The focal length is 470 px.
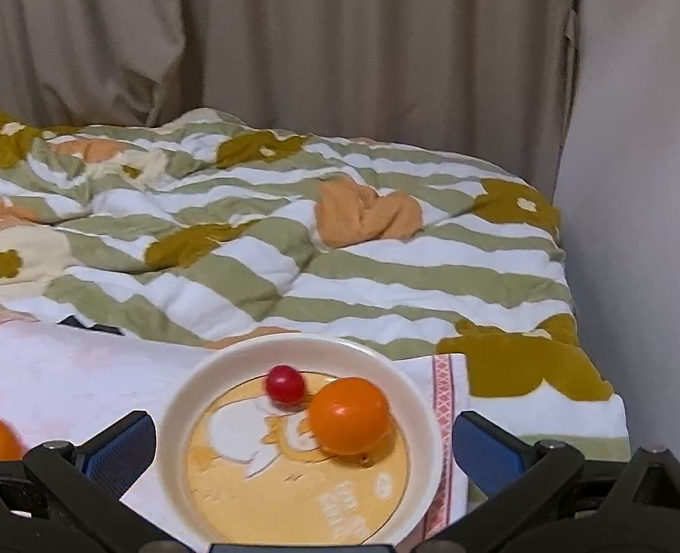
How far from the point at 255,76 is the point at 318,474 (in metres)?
1.313

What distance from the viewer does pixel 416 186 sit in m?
1.041

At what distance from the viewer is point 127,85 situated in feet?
4.294

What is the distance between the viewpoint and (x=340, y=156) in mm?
1169

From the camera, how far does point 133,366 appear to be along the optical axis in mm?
390

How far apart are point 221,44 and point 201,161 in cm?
43.2

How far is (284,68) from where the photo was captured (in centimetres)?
134.1

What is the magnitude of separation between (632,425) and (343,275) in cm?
61.6

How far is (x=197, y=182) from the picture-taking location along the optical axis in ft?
3.470

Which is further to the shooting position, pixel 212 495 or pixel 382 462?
pixel 382 462

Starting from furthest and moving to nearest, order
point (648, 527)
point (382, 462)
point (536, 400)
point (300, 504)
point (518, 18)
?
point (518, 18) → point (536, 400) → point (382, 462) → point (300, 504) → point (648, 527)

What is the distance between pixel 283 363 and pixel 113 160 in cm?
94.5

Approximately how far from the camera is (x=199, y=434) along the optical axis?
1.086ft

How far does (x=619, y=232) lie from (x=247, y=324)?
2.530 ft

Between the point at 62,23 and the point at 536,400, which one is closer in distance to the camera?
the point at 536,400

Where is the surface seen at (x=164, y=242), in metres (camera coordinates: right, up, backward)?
(-0.325, 0.067, -0.839)

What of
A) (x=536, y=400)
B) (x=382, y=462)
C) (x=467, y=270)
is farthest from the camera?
(x=467, y=270)

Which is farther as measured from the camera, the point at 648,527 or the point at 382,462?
the point at 382,462

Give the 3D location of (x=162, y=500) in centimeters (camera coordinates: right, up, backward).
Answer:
(-12.4, -15.7, -29.0)

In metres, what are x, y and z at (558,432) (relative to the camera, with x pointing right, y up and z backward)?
(0.241, -0.165, -0.458)

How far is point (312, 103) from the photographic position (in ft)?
4.592

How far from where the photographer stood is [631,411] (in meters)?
0.743

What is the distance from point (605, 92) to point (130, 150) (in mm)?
1190
